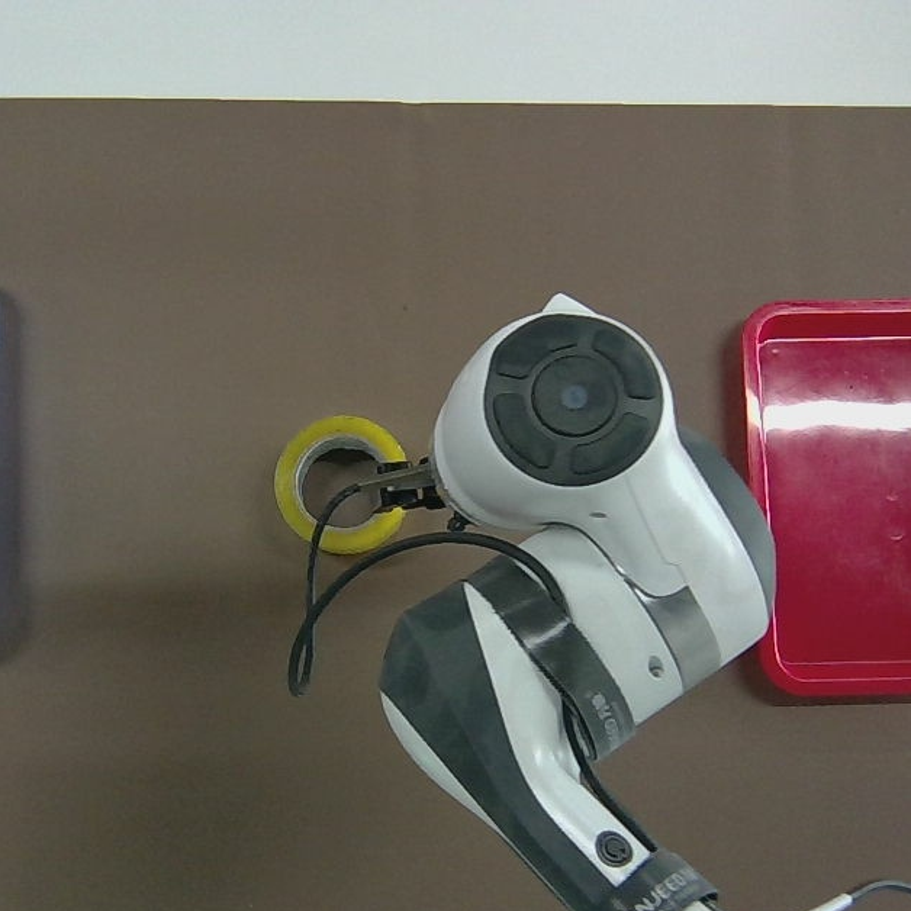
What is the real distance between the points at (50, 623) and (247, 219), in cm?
39.3
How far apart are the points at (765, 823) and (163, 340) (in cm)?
66.3
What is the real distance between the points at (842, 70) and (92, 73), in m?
0.685
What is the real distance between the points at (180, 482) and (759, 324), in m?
0.516
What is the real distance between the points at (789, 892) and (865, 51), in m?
0.750
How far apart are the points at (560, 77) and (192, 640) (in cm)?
60.5
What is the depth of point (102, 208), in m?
0.887
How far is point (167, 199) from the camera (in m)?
0.888
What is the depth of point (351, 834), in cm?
82.9
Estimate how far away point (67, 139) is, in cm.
89.2
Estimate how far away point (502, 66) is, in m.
0.908
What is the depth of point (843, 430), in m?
0.857
